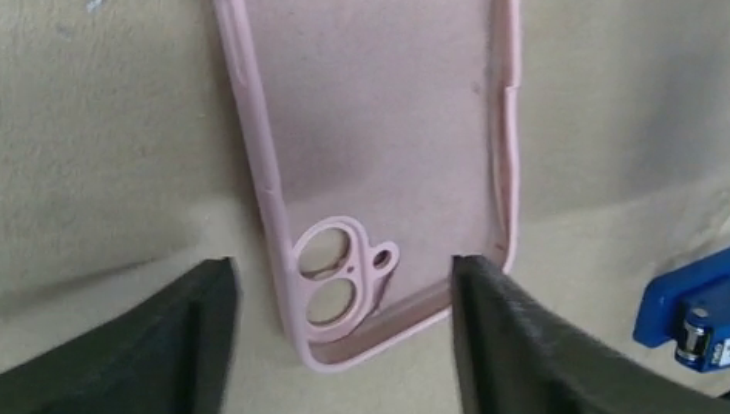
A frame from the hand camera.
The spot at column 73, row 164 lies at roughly 13.8 cm from the camera.
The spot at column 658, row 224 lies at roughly 27.0 cm from the camera.
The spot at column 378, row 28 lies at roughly 16.2 cm from the camera.
